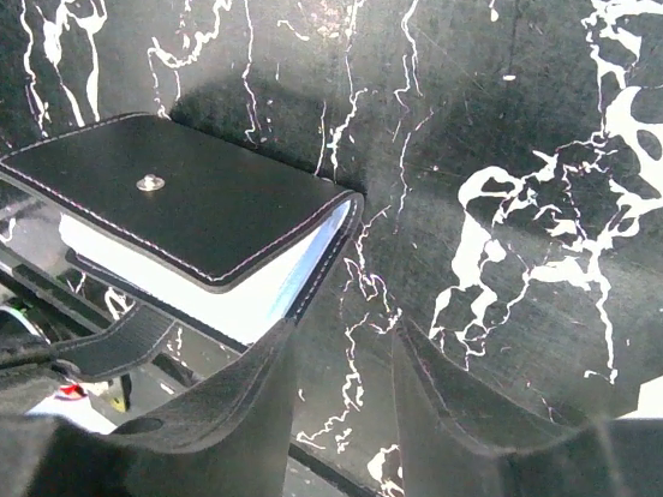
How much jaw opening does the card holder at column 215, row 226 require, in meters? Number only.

0.068

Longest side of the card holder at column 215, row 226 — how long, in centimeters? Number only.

11.4

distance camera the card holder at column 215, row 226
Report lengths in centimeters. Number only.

16.1

